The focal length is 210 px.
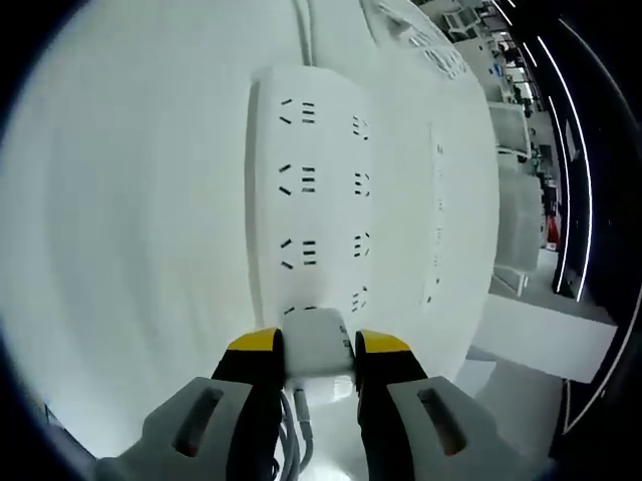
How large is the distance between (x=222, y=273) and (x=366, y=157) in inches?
5.24

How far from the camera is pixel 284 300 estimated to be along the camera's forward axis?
129 millimetres

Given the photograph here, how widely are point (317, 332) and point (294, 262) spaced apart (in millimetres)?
45

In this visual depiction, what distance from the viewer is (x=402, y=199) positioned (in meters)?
0.218

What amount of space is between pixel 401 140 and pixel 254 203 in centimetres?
17.7

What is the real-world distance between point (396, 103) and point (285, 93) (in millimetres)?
156

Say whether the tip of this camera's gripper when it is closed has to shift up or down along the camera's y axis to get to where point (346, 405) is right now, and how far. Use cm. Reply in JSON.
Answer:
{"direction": "down", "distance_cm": 17.8}

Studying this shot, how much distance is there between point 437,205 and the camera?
0.266 m

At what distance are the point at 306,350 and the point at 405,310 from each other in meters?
0.209

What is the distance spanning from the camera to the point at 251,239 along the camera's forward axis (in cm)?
13.7

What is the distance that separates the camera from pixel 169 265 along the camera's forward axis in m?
0.110

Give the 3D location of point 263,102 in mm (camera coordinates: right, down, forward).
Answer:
(-37, -90, 114)

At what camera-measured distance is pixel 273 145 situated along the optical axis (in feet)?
0.380

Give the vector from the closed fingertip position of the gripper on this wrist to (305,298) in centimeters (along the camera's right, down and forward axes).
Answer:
(-2.0, -1.8, 0.6)

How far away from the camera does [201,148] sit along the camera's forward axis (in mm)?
111

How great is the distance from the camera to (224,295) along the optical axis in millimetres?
133

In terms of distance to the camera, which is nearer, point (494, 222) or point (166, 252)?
point (166, 252)

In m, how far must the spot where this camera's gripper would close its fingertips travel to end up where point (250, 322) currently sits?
0.066

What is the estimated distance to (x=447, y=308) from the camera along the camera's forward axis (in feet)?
1.170

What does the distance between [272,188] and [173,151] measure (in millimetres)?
71

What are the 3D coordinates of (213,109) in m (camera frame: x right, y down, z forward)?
(-0.071, -0.087, 0.109)

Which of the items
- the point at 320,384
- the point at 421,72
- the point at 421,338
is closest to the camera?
the point at 320,384

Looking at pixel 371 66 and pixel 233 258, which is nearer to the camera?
pixel 233 258

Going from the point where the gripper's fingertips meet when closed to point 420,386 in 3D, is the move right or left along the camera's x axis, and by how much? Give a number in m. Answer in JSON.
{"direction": "right", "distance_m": 0.025}

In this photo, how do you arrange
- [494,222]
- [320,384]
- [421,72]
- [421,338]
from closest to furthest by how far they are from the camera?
[320,384], [421,72], [421,338], [494,222]

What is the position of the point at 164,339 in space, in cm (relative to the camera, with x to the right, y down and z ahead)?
(-11.3, 7.2, 11.1)
